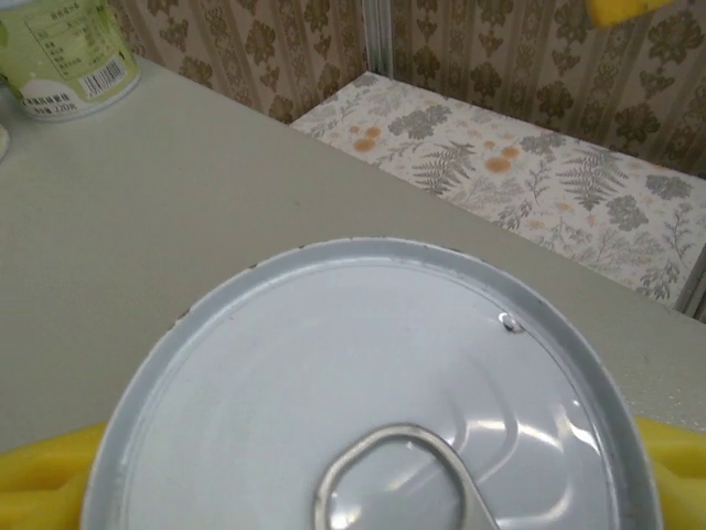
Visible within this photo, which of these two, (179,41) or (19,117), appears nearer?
(19,117)

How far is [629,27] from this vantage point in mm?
627

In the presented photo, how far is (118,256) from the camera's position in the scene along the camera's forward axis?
0.584ft

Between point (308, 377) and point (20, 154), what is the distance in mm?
260

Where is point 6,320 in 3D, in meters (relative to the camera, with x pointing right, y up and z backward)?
(-0.134, -0.021, -0.162)

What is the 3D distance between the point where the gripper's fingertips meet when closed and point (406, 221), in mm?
96

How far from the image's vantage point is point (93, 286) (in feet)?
0.553

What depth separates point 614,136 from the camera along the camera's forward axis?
0.745 meters

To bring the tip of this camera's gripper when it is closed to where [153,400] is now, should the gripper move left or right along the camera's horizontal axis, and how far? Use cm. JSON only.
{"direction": "left", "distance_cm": 3.3}

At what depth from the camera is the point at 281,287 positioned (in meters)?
0.076

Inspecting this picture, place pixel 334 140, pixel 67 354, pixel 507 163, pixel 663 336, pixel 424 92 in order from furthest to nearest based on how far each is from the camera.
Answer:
pixel 424 92 → pixel 334 140 → pixel 507 163 → pixel 67 354 → pixel 663 336

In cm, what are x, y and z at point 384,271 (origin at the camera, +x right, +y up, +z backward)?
(0.5, -0.1, -7.8)

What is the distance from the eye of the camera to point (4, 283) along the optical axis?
17.5cm

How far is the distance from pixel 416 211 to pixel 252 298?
11.2 centimetres

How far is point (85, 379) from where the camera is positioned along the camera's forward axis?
0.142m

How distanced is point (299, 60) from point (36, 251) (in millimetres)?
746

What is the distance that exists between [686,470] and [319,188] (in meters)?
0.156

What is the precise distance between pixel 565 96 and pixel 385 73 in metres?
0.404

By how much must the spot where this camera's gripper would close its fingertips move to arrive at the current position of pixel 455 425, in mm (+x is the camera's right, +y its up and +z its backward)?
(13, 11, 31)

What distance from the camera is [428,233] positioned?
0.166m

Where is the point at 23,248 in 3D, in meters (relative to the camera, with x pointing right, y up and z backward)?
(-0.147, 0.007, -0.187)

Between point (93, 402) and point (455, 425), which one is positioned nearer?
point (455, 425)

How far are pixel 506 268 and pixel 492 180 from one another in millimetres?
582

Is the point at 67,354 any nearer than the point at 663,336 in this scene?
No

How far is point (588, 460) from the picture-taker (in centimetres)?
6.0

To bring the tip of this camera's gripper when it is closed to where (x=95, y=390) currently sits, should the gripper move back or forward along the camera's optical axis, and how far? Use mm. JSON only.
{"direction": "forward", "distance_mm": 46}

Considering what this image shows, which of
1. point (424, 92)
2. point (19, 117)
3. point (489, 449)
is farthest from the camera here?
point (424, 92)
